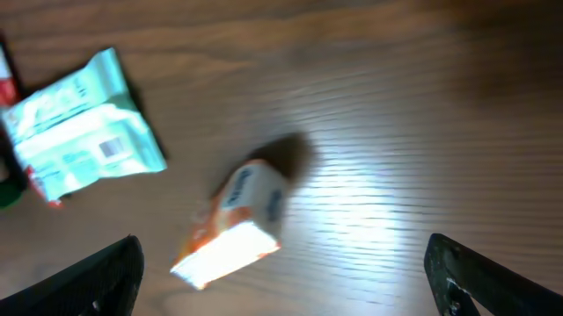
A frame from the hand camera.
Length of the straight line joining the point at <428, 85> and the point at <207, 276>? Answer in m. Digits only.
0.153
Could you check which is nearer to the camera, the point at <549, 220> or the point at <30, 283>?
point at <549, 220>
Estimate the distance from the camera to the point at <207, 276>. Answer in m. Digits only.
0.162
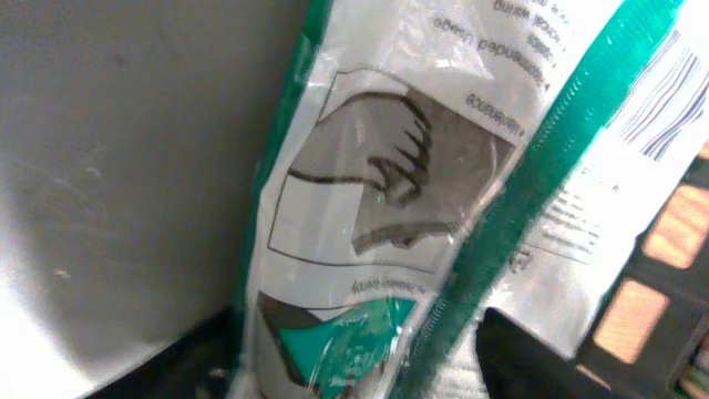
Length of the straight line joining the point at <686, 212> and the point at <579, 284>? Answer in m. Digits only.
0.040
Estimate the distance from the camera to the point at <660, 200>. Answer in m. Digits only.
0.125
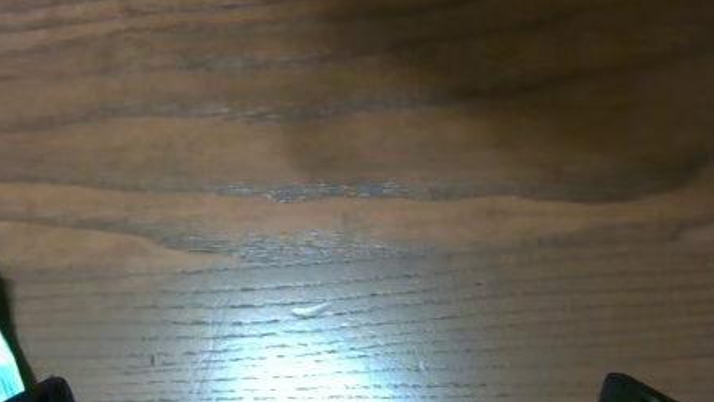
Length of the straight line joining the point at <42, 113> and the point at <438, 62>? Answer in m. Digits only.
0.132
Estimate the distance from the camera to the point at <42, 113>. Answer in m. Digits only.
0.173
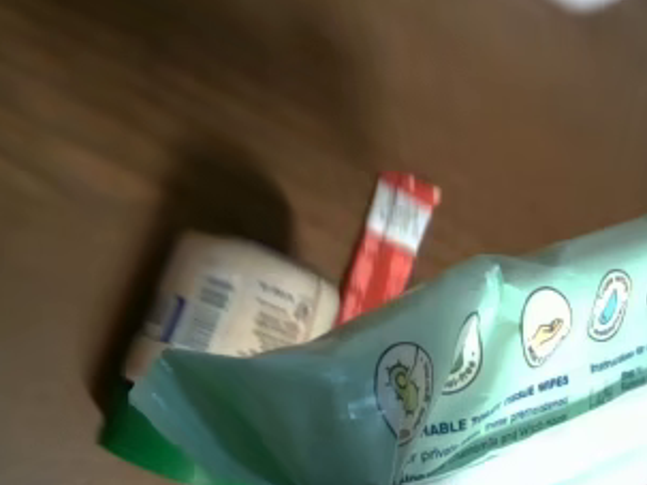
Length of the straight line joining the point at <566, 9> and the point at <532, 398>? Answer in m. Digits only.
0.373
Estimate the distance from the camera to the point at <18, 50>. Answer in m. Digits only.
0.259
